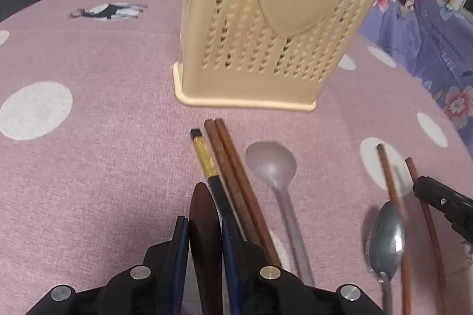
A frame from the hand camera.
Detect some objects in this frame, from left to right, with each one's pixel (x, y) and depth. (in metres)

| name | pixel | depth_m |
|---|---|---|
| black and yellow brush | [214, 181] | 0.164 |
| brown wooden chopstick | [249, 197] | 0.158 |

